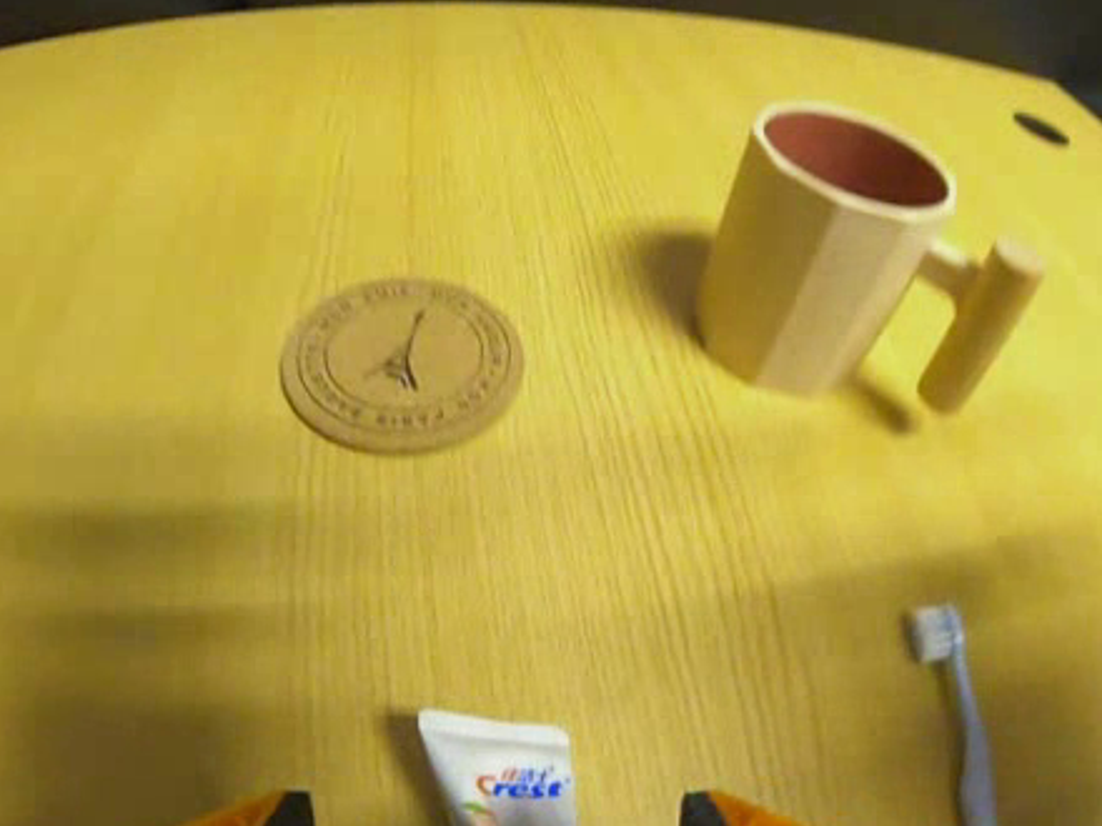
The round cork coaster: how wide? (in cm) Around 8.8 centimeters.
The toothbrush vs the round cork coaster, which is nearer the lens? The toothbrush.
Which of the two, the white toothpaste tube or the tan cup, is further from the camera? The tan cup.
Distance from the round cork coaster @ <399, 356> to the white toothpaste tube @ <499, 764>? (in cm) Around 16.7 centimeters.
